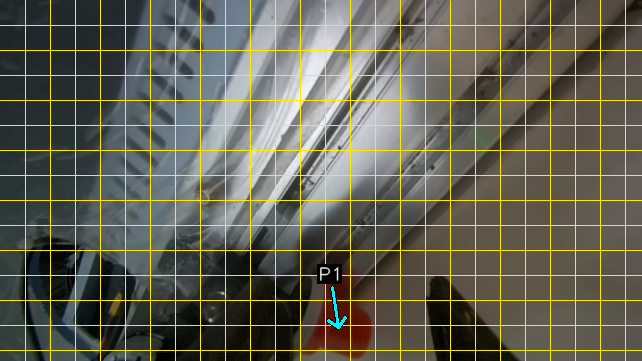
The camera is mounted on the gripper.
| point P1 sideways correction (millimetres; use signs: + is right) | -5 |
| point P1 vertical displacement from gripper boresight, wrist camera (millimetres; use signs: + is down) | +15 |
